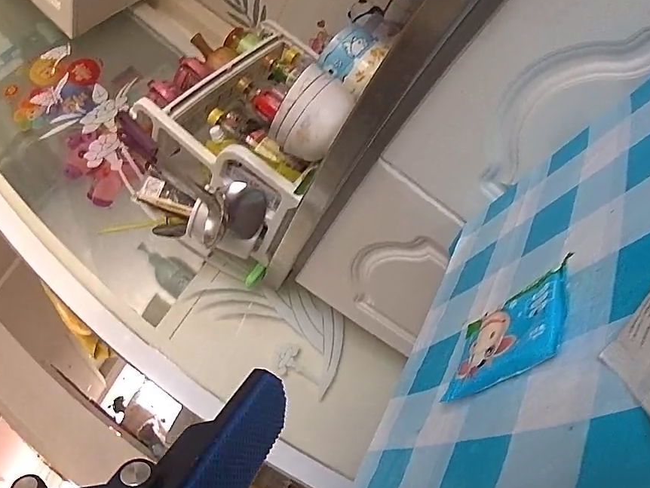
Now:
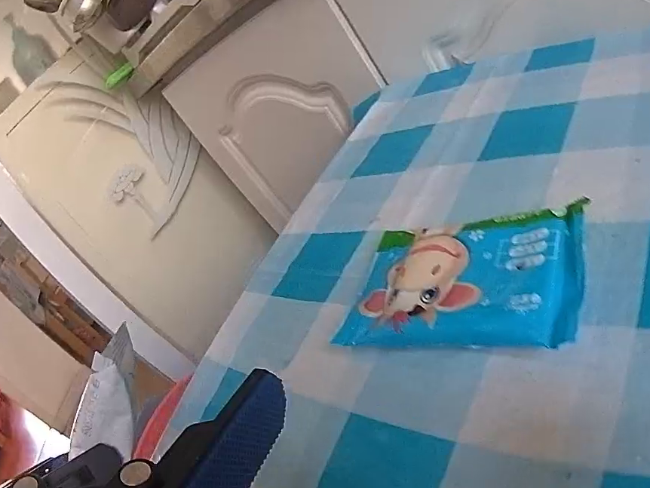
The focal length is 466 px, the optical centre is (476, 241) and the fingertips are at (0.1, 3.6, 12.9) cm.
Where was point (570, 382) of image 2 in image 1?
[571, 374]
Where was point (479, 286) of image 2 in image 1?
[515, 334]
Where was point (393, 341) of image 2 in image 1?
[473, 386]
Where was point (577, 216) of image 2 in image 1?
[565, 266]
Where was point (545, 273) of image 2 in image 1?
[548, 309]
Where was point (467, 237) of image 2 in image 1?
[508, 307]
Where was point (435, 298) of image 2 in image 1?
[492, 351]
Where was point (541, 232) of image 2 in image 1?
[546, 286]
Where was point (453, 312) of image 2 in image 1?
[502, 354]
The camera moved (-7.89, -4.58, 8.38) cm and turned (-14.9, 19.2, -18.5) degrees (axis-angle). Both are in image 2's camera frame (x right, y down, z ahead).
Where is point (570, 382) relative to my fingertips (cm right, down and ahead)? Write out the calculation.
Same point in image 1: (571, 374)
Lens distortion: small
Without the rotation = (571, 374) rotated by (14.9, -19.2, 18.5) degrees = (388, 248)
Shift in x = 388 - 570 = -182 px
Pixels from centre = 388 - 476 = -88 px
Depth = (focal length * move right - pixels from centre * move ahead) / shift = (466 * (-7.89) - (-88) * 8.38) / (-182) = (-3676.74 - (-737.44)) / (-182) = -2939.3 / (-182) = 16.2 cm
Right of the camera ~ 3.4 cm
Down from the camera ~ 5.1 cm
Offset = (right, down, depth) - fingertips = (3.4, 5.1, 16.2) - (0.1, 3.6, 12.9) = (3.3, 1.5, 3.3) cm
Between the fingers? no
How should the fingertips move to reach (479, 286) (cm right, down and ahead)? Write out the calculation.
Same point in image 1: (515, 334)
Lens distortion: small
Without the rotation = (515, 334) rotated by (14.9, -19.2, 18.5) degrees = (346, 196)
Shift in x = 346 - 479 = -133 px
Pixels from centre = 346 - 476 = -130 px
Depth = (focal length * move right - pixels from centre * move ahead) / shift = (466 * (-7.89) - (-130) * 8.38) / (-133) = (-3676.74 - (-1089.4)) / (-133) = -2587.34 / (-133) = 19.5 cm
Right of the camera = (x - centre x) * depth / focal length = (479 - 476) * 19.5 / 466 = 0.1 cm
Down from the camera = (y - centre y) * depth / focal length = (286 - 241) * 19.5 / 466 = 1.9 cm
Offset = (right, down, depth) - fingertips = (0.1, 1.9, 19.5) - (0.1, 3.6, 12.9) = (0.0, -1.7, 6.6) cm
Between the fingers? no
